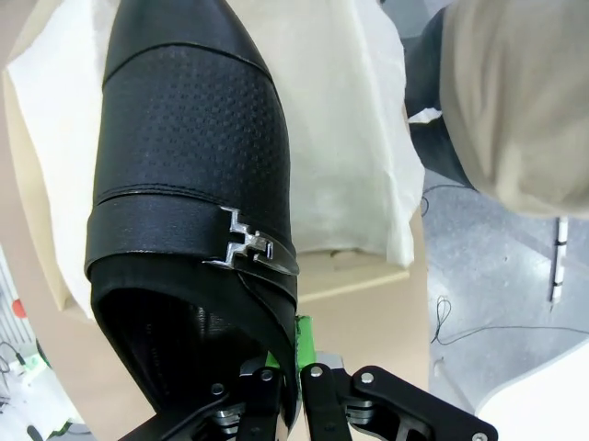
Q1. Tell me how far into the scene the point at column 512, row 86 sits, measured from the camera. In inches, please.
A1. 11.5 inches

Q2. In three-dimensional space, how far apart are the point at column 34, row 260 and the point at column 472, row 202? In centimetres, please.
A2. 143.0 centimetres

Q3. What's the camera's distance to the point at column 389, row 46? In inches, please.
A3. 11.6 inches

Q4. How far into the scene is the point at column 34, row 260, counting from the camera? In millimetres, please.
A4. 386 millimetres

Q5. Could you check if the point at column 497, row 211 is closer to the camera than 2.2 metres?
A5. Yes

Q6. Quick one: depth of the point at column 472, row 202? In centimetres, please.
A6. 126.1 centimetres

